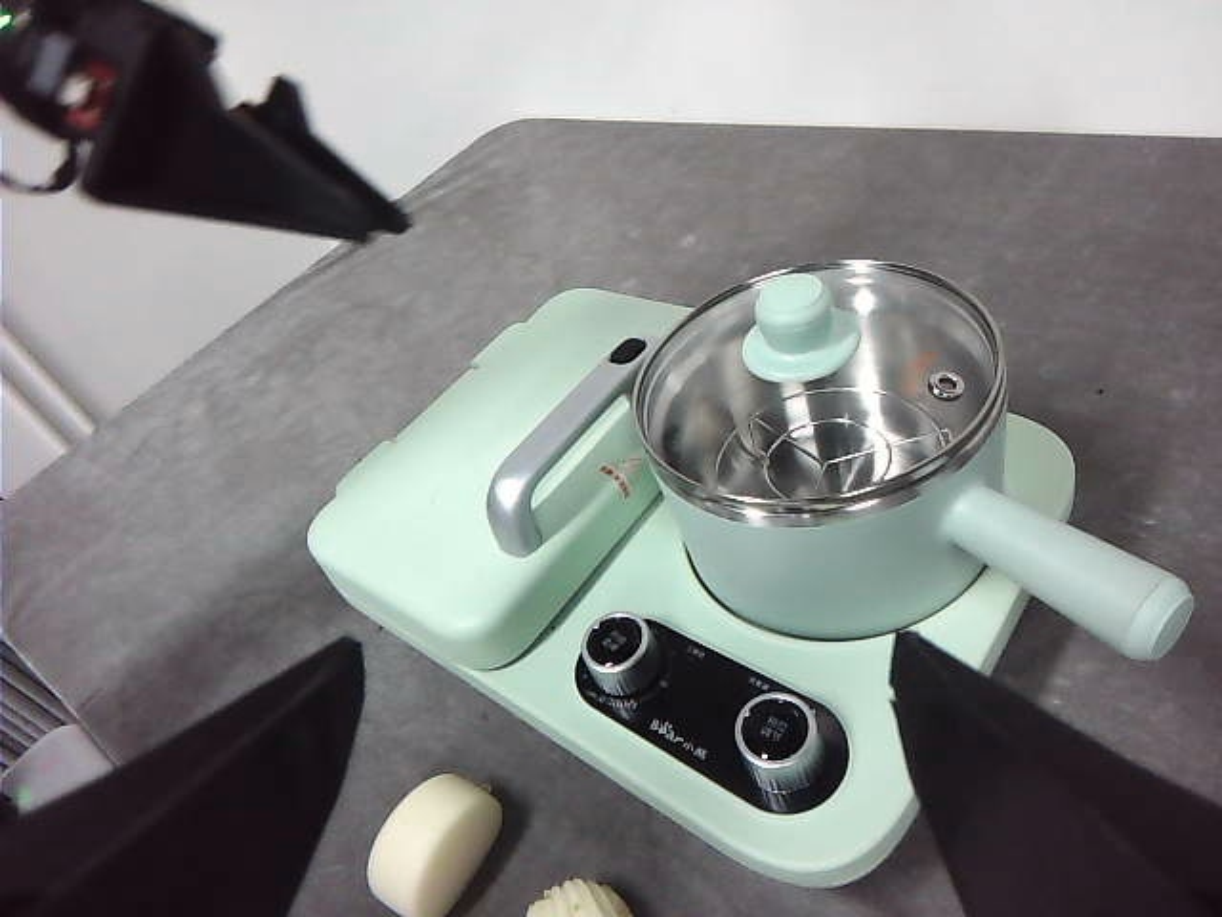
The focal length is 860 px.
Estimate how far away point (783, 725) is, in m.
0.34
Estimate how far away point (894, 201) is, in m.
0.70
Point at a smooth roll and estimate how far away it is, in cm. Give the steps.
Position in the image: (434, 841)
Opposite edges: (388, 817), (476, 872)
Size in pixels = sqrt((476 - 388)**2 + (872 - 817)**2) = 104 px
Physical size ~ 4.9 cm
Distance = focal length * physical size / size in pixels = 860 * 4.9 / 104 = 40.5 cm
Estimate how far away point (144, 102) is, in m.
0.30
